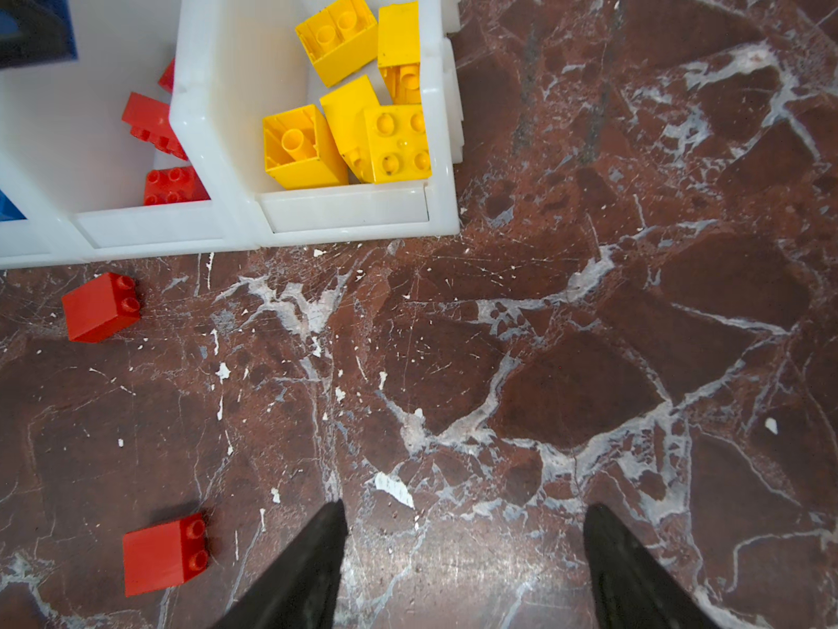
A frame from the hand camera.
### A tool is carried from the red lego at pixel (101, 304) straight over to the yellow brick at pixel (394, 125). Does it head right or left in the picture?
right

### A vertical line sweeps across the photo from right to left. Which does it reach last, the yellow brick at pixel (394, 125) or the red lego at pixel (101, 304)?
the red lego

